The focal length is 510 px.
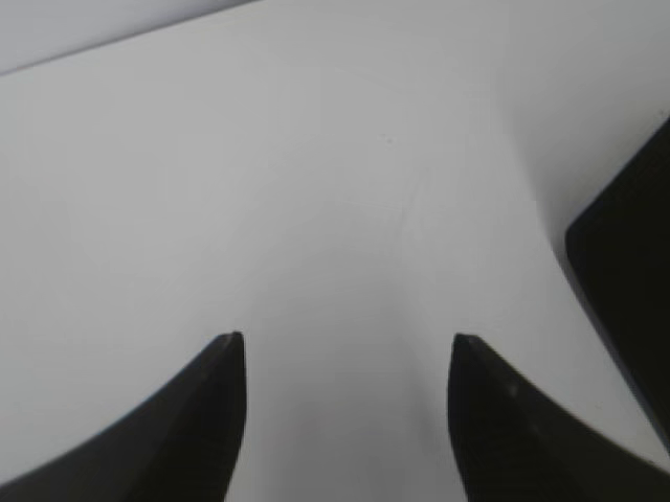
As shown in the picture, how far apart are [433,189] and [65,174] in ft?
0.80

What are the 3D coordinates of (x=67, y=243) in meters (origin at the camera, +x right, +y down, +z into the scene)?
(-0.166, 0.004, 0.317)

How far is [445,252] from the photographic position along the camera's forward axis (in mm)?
299

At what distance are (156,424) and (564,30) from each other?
0.39 m

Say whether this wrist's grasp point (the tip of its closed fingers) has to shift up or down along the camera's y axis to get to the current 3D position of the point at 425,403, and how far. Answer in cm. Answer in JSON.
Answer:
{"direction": "down", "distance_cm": 5.2}

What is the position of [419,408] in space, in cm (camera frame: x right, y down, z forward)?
(4.1, 8.7, 26.0)

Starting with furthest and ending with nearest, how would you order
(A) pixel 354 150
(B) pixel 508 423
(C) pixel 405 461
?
(A) pixel 354 150
(C) pixel 405 461
(B) pixel 508 423

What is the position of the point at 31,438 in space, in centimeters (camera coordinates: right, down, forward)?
(-15.7, 10.4, 26.5)

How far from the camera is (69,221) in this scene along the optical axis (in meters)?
0.32

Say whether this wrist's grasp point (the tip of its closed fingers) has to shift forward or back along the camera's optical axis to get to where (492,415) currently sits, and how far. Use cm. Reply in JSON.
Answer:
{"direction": "back", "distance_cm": 3.0}

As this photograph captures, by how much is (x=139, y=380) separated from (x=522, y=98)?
29.5 cm

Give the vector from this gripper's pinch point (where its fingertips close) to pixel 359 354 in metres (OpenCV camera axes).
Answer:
(0.009, 0.031, 0.158)

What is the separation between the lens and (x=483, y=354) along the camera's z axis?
105 millimetres

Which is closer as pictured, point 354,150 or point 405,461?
point 405,461

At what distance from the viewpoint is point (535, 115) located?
33.9 centimetres

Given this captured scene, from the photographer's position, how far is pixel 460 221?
0.31m

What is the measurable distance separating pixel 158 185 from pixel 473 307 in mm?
208

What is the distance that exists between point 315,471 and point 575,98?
0.915 feet

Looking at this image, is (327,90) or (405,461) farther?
(327,90)

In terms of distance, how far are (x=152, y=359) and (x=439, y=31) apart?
1.006 feet

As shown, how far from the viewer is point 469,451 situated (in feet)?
0.34

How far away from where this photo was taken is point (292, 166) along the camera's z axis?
34.2 cm

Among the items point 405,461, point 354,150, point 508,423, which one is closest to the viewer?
point 508,423

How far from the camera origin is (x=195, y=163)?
33.6 centimetres

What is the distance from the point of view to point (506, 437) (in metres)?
0.08

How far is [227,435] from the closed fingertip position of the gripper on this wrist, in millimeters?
30

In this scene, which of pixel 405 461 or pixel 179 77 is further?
pixel 179 77
